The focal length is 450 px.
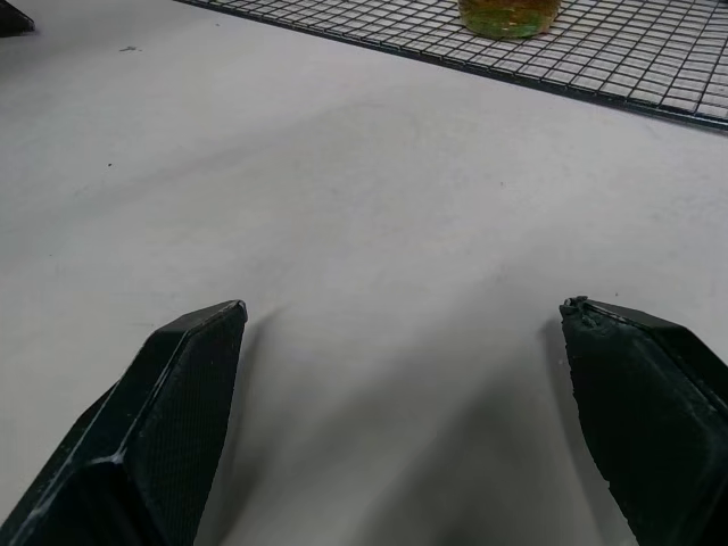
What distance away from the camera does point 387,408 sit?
97 millimetres

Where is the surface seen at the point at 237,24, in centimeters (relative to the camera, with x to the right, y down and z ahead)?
(-7.4, -15.3, 27.2)

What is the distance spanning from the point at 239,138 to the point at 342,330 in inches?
4.06

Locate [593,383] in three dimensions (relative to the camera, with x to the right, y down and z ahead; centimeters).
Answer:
(4.4, 2.1, 8.3)

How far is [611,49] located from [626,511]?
0.232 meters

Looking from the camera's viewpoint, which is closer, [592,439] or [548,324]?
[592,439]

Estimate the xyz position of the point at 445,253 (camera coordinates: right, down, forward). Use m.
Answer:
(0.025, -0.006, 0.129)

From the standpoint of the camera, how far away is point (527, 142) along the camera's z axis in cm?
16.8

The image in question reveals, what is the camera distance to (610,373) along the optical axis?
0.078m

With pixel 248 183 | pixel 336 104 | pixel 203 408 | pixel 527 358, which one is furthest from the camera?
pixel 336 104

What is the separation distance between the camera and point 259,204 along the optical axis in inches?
5.81

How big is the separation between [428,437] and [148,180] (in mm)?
132

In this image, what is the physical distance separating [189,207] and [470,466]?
0.379 ft

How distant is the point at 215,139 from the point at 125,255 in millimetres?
67

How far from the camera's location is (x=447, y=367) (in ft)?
0.339

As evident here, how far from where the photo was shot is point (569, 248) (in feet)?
0.420

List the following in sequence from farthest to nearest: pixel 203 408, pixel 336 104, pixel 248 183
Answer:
1. pixel 336 104
2. pixel 248 183
3. pixel 203 408

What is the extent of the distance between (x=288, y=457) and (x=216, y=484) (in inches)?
0.58

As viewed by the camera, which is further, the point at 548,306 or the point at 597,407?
the point at 548,306

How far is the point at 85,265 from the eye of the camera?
0.431ft

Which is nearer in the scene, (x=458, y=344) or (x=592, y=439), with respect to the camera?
(x=592, y=439)

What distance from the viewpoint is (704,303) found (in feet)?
0.368

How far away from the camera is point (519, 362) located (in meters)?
0.104
